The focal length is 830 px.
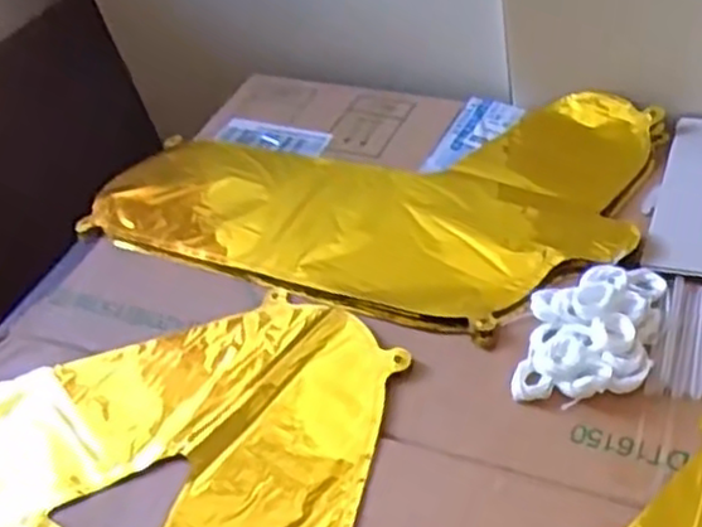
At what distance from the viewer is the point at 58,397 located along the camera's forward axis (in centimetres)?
54.5

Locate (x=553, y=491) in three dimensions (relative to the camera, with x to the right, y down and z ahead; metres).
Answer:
(0.106, 0.120, 0.428)

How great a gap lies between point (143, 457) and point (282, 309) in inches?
4.83

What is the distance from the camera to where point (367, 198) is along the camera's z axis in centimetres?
61.1

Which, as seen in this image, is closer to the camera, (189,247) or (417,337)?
(417,337)

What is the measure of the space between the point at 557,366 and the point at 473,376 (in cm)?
5.2

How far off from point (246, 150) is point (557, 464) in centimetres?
38.5

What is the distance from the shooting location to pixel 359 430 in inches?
18.94

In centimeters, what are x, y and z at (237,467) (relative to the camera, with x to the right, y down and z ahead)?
(-6.2, 11.3, 47.5)

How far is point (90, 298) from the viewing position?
0.62 m

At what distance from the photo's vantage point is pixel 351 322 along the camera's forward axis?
52.8cm

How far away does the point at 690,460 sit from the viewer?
0.42 m

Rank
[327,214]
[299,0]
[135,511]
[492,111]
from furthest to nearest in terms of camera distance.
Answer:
[299,0] → [492,111] → [327,214] → [135,511]

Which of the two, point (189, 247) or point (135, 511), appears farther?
point (189, 247)

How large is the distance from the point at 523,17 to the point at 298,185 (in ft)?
0.71

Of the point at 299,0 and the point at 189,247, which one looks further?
the point at 299,0

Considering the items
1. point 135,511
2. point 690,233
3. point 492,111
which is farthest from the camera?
point 492,111

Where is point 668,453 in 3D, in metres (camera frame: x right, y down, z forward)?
(0.169, 0.102, 0.428)

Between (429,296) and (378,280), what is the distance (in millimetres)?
39

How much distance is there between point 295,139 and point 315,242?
143 millimetres

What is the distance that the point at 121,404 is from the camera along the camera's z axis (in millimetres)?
531

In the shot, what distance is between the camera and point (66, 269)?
2.196 ft

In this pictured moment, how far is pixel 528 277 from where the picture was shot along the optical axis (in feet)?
1.75
